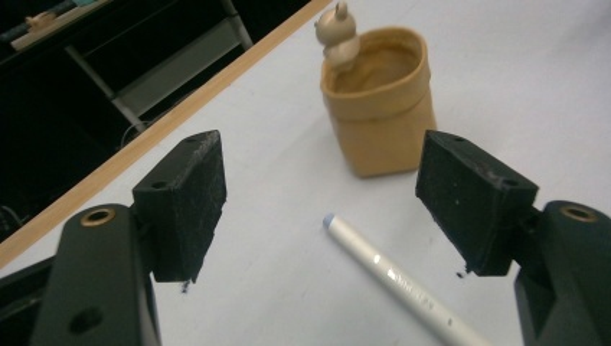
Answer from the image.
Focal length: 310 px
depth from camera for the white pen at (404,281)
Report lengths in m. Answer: ~0.168 meters.
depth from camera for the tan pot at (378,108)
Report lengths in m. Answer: ~0.179 meters.
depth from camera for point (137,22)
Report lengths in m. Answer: ~1.415 meters.
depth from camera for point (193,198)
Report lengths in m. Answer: ~0.083 meters.
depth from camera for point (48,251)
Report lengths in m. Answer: ~0.304 meters.
